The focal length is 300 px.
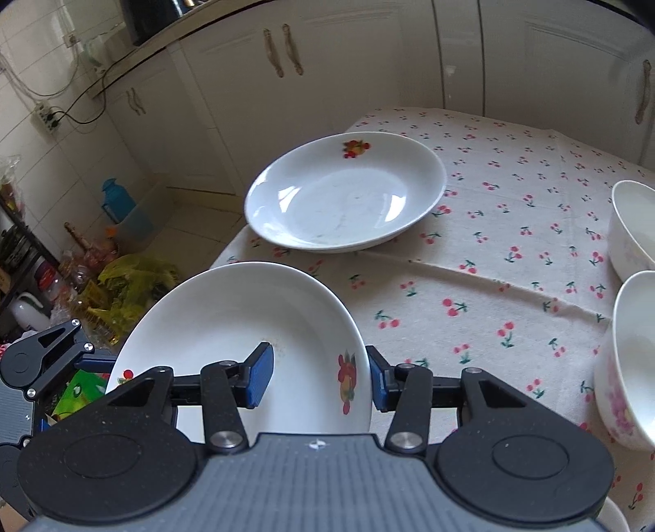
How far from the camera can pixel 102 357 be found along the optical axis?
17.5cm

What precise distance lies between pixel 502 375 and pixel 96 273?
55.07 inches

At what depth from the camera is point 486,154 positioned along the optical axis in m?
0.282

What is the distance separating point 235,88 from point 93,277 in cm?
93.2

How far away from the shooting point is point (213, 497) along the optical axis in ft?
0.132

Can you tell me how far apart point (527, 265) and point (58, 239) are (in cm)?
172.4

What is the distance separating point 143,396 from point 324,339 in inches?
3.54

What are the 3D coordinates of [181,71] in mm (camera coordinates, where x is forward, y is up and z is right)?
(745, 685, -442)

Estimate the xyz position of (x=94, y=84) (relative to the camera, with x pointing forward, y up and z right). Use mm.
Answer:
(910, 924, -1046)

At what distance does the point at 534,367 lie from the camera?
14.5 cm

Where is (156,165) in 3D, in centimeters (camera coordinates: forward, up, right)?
(131.0, 58.7, -81.1)

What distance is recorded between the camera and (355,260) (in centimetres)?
23.7

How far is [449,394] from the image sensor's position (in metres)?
0.085

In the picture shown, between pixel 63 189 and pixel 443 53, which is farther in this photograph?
pixel 63 189

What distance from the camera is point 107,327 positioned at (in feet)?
3.002

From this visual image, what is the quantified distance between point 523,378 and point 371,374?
4.31 inches

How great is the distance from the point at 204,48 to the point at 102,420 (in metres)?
0.954

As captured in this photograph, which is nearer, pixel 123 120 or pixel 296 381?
pixel 296 381

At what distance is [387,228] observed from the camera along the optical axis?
24.6 cm

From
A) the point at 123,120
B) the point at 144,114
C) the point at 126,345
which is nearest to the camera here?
the point at 126,345

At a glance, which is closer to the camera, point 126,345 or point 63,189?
point 126,345

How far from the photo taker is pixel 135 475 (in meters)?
0.040

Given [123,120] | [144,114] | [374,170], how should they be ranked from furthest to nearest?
1. [123,120]
2. [144,114]
3. [374,170]
